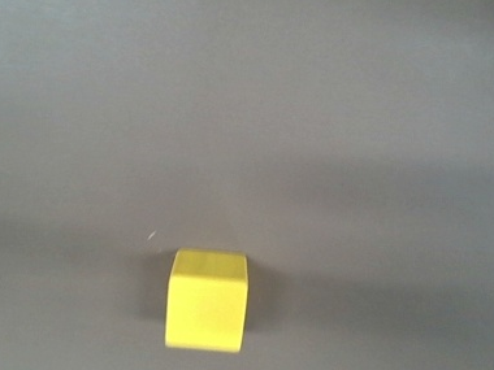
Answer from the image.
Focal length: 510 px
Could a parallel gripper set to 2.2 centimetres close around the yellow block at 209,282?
No
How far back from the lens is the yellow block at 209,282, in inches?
12
